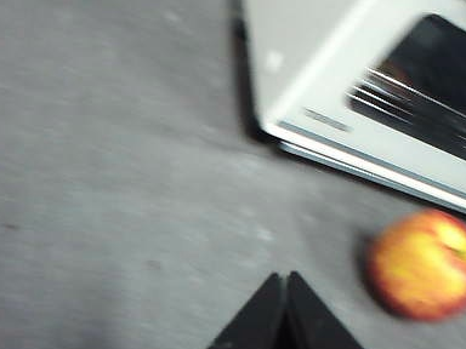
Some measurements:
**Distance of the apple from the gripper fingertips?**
9.8 inches

